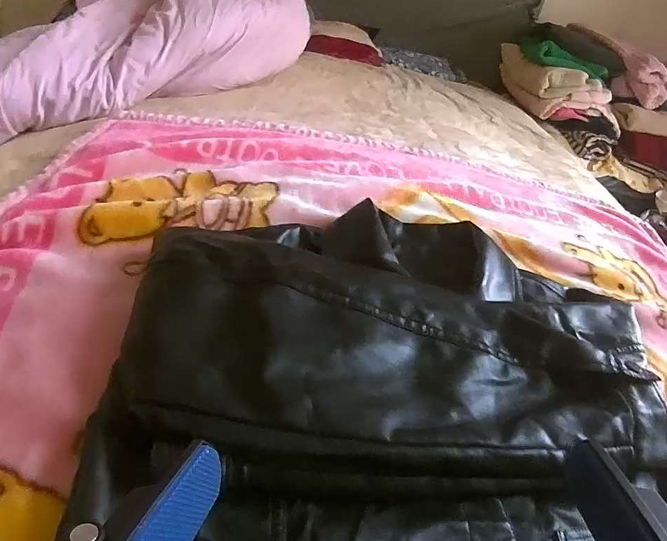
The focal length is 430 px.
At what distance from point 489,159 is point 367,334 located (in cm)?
71.3

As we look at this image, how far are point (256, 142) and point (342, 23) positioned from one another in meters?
1.39

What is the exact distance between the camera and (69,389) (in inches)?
9.28

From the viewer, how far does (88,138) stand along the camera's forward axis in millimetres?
547

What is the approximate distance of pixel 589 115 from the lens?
4.612 feet

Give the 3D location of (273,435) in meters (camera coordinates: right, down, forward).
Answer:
(-0.033, 0.085, 0.211)

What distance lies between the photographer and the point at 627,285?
0.50 m

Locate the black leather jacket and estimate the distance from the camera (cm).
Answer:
(393, 373), 26.3 cm

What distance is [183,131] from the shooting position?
594 millimetres

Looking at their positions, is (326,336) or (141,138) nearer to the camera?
(326,336)

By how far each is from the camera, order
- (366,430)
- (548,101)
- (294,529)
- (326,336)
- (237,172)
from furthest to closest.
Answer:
(548,101), (237,172), (326,336), (366,430), (294,529)

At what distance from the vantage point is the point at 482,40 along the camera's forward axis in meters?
1.73

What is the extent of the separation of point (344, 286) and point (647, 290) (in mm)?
520

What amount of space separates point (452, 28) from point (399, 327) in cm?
189.3

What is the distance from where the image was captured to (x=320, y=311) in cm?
28.3

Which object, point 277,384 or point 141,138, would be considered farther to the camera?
point 141,138

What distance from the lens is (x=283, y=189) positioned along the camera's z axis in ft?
1.62

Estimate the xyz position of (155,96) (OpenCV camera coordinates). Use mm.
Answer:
(-365, -358, 769)
